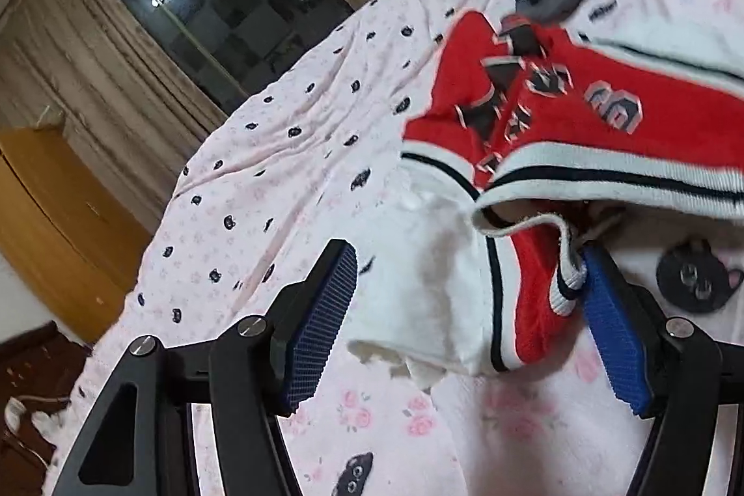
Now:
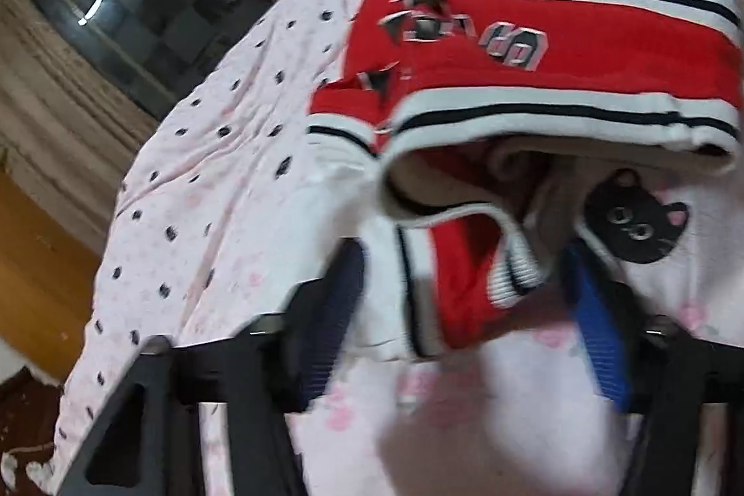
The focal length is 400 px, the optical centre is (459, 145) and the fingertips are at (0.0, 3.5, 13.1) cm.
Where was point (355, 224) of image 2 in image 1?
[452, 252]
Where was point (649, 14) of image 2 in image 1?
[734, 98]
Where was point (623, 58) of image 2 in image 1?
[708, 136]
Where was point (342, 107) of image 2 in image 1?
[440, 140]
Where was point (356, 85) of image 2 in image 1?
[453, 119]
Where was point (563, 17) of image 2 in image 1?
[658, 88]
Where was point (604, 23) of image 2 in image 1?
[694, 99]
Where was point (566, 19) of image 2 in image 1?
[661, 91]
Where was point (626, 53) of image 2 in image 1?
[711, 131]
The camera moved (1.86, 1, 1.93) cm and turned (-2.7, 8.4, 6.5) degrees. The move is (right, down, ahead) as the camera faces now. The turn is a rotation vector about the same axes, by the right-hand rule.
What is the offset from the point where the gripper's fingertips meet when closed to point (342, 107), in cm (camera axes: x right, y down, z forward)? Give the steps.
Match in image 1: (440, 140)
Lens distortion: too large to triangulate
Estimated depth ~ 22.5 cm
Right of the camera ~ -6.8 cm
Down from the camera ~ -2.2 cm
Offset = (right, down, depth) - fingertips = (-6.8, -2.2, 22.5) - (0.0, 3.5, 13.1) = (-6.8, -5.7, 9.4) cm
Between the fingers? no
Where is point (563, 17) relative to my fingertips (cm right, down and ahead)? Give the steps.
Match in image 1: (658, 88)
Lens distortion: noticeable, but triangulation still works here
Corrected for the turn = (658, 88) rotated by (2.7, -8.4, -6.5) degrees = (583, 55)
Disparity in y = 55 - 17 = 38 px
Pixels from centre = 55 - 145 = -90 px
Depth = (focal length * move down - pixels from centre * move ahead) / disparity = (400 * 1 - (-90) * 1.93) / 38 = (400 - (-173.7)) / 38 = 573.7 / 38 = 15.1 cm
Right of the camera ~ 4.2 cm
Down from the camera ~ -5.2 cm
Offset = (right, down, depth) - fingertips = (4.2, -5.2, 15.1) - (0.0, 3.5, 13.1) = (4.2, -8.7, 2.0) cm
Between the fingers? no
